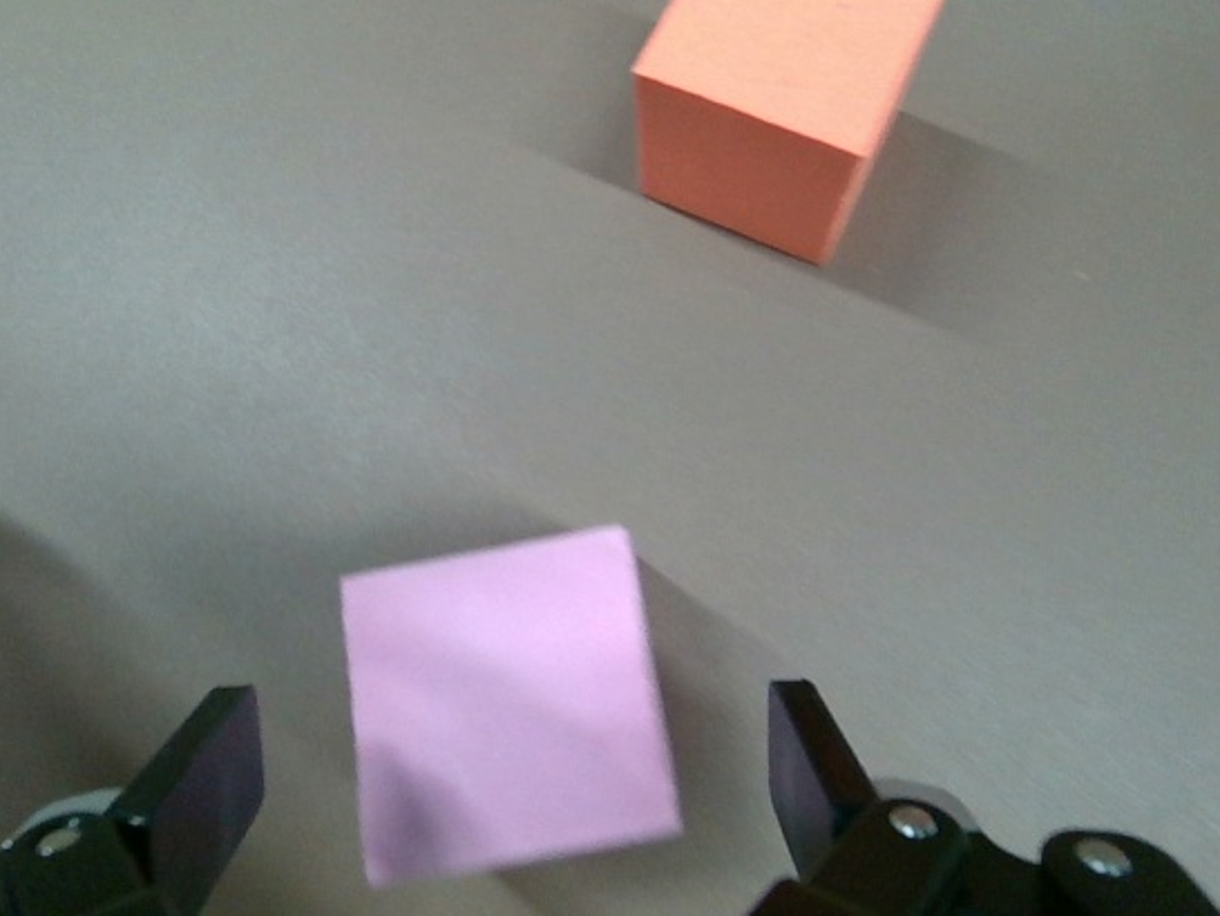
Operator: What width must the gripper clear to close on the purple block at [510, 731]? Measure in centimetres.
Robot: 6.0
